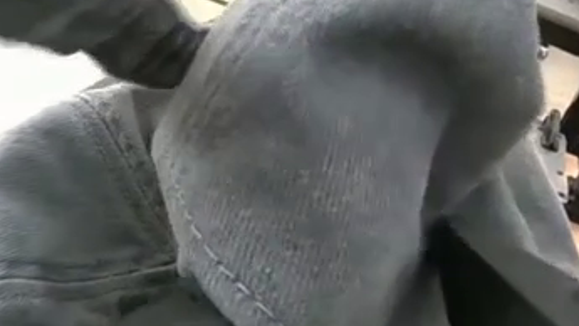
the spot at <368, 39> distance to camera (metres) = 0.078
depth diff the spot at <573, 182> - the spot at <448, 12> (metres) = 0.613
extra camera distance the spot at <84, 140> compared to the spot at <365, 184> (metres) = 0.068
